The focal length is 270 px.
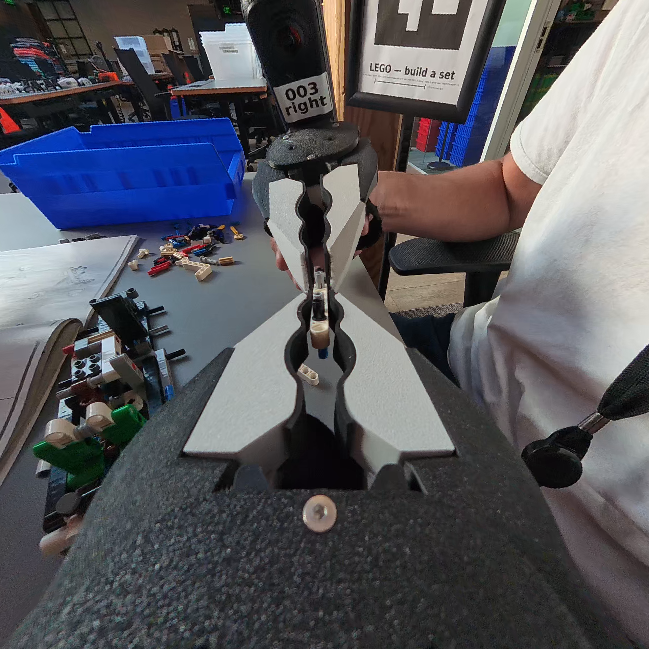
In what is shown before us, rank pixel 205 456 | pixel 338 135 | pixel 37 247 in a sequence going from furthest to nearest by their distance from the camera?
pixel 37 247, pixel 338 135, pixel 205 456

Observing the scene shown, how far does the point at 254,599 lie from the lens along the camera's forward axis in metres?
0.040

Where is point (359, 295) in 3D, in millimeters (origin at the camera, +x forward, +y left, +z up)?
(287, -37, 30)

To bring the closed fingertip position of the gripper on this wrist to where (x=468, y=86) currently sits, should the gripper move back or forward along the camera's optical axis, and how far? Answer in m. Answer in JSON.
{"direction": "forward", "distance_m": 0.298}

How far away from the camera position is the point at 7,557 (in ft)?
0.463

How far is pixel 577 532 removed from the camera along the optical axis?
22.1 centimetres

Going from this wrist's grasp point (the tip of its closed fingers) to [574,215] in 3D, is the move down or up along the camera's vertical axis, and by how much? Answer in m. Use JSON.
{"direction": "up", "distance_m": 0.077}

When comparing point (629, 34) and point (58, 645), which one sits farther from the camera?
point (629, 34)

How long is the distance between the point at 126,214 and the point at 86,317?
9.31 inches

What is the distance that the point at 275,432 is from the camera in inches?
2.68

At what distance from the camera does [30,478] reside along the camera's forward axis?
16.8 cm

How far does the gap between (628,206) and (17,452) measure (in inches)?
17.69

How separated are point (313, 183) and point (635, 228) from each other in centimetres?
23.0

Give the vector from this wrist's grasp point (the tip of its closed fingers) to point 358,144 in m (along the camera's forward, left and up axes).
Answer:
(0.050, -0.025, 0.120)

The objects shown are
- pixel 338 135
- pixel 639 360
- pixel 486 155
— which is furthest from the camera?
pixel 486 155

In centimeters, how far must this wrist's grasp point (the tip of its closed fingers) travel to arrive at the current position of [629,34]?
31.3

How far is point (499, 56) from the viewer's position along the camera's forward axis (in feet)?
5.699

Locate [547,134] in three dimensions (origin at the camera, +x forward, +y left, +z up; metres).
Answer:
(0.285, -0.234, 0.199)

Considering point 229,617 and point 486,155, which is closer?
point 229,617

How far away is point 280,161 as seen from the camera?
0.202 meters

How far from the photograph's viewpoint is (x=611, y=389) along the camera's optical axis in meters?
0.172

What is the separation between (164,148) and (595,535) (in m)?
0.599

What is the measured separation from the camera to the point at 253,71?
321.0cm

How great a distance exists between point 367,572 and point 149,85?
11.840ft

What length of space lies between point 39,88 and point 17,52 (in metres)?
1.982

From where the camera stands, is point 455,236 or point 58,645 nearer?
point 58,645

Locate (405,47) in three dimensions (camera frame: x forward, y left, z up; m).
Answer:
(0.465, -0.138, 0.473)
